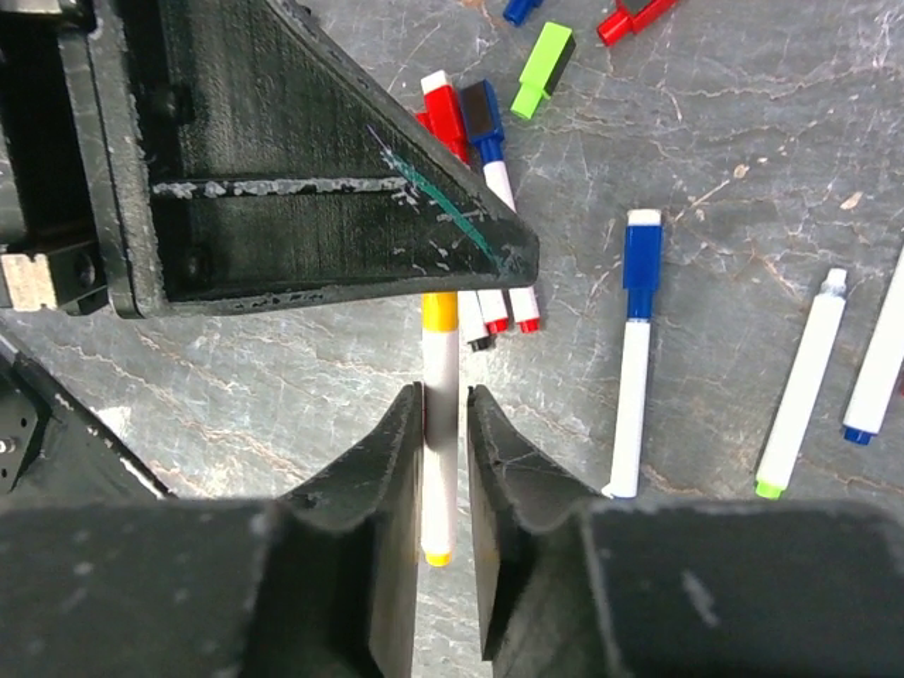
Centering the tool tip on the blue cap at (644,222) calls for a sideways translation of 73 millimetres to the right.
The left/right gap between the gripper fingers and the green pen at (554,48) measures 42 millimetres to the right.
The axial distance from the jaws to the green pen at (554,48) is 139 millimetres.
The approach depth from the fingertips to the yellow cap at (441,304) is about 9 millimetres.
